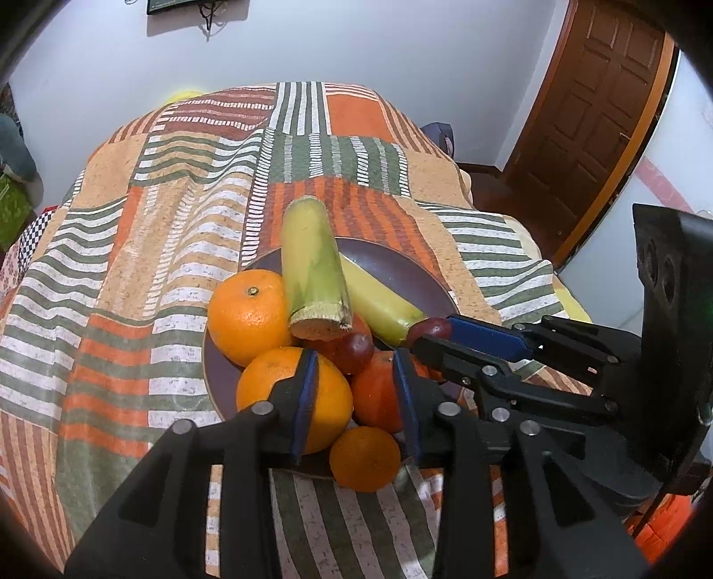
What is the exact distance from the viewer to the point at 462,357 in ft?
0.40

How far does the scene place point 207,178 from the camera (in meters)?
0.29

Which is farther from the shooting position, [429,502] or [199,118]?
[199,118]

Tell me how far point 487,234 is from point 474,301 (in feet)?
0.39

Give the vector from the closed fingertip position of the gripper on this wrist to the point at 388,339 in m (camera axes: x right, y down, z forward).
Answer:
(0.021, 0.001, 0.053)

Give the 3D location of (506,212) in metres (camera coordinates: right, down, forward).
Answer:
(1.002, -0.505, 1.614)

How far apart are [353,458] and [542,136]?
84.52 inches

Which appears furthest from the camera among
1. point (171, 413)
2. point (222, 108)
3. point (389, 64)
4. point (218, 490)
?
point (389, 64)

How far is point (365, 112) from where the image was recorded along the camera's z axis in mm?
451

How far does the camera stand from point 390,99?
1162mm

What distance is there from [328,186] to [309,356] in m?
0.24

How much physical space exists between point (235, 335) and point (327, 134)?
1.158 ft

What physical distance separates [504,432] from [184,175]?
1.238 ft

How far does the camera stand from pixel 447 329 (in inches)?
5.92

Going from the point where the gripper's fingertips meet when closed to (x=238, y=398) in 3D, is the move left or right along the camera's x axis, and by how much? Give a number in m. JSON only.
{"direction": "left", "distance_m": 0.062}

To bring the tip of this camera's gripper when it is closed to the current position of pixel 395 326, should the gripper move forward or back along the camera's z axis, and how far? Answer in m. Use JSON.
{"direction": "forward", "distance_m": 0.051}

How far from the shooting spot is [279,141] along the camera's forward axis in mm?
347

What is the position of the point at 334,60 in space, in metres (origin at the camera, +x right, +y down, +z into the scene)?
(-0.103, -0.998, 0.897)

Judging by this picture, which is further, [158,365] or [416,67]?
[416,67]

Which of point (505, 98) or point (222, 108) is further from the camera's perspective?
point (505, 98)

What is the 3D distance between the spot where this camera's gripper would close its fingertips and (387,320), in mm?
58

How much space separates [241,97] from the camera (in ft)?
1.25

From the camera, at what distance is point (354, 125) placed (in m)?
0.41

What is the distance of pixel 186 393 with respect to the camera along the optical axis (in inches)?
5.95

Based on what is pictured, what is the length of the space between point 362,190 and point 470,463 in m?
0.33

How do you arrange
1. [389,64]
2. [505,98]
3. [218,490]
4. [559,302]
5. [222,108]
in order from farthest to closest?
1. [505,98]
2. [389,64]
3. [222,108]
4. [559,302]
5. [218,490]

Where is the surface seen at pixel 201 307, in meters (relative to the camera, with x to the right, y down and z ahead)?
(-0.121, 0.016, 0.188)
